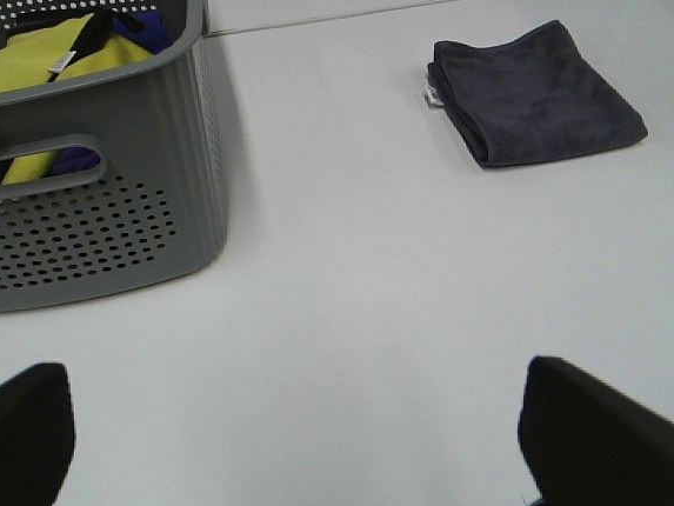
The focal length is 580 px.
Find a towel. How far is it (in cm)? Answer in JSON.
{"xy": [526, 101], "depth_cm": 52.9}
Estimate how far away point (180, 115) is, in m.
0.329
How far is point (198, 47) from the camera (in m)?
0.344
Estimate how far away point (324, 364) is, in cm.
38.9
